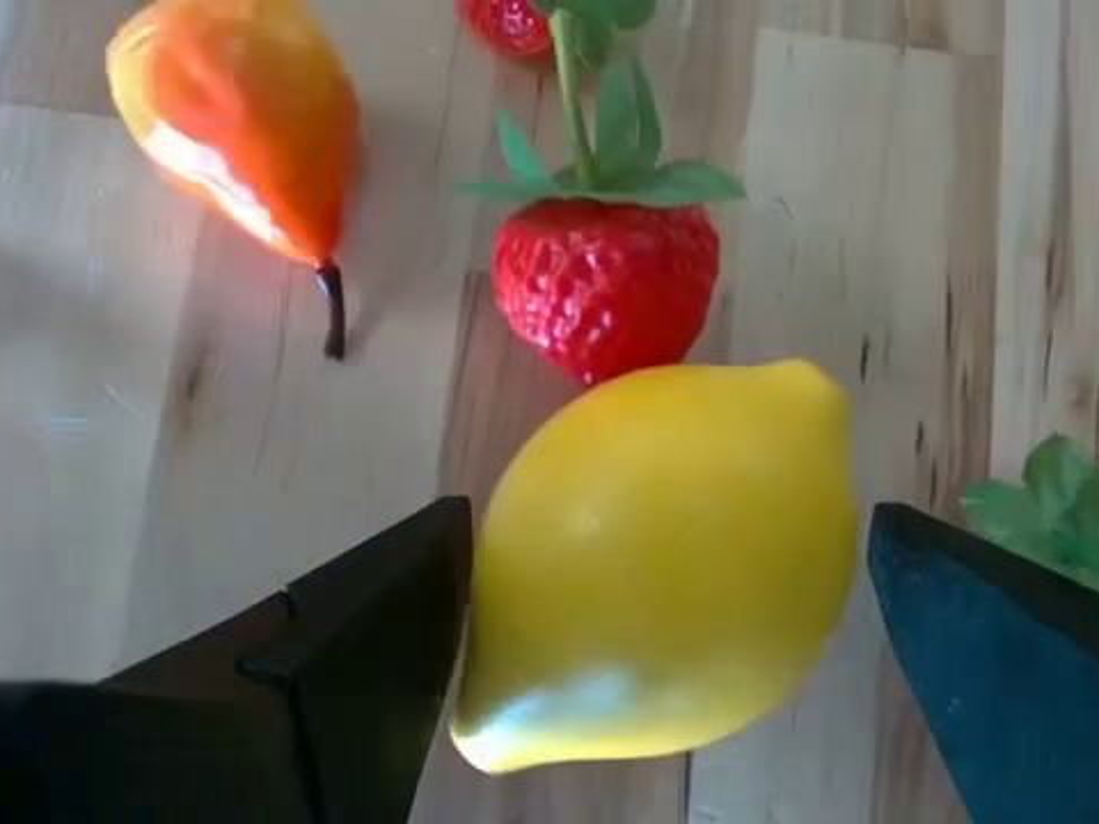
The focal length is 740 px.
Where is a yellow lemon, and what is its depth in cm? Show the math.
Location: (662, 561)
Endpoints: (640, 370), (660, 754)
Span in pixels = √((660 - 640)² + (754 - 370)²) = 385 px
Actual span ≈ 4.5 cm
Depth = focal length · actual span / span in pixels = 740 · 4.5 / 385 = 8.6 cm
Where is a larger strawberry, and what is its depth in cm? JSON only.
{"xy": [607, 241], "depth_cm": 9.3}
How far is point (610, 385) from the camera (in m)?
0.09
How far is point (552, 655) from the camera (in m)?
0.08
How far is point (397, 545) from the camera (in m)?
0.09
